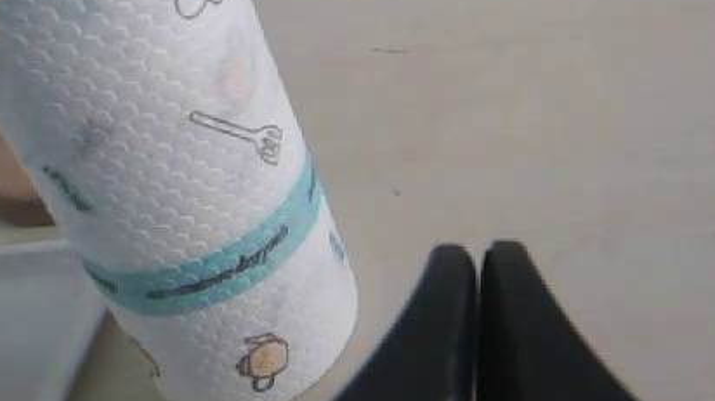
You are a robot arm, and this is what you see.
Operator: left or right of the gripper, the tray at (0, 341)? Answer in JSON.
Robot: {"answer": "left"}
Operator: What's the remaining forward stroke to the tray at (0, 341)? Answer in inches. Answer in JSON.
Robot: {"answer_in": 7.9}
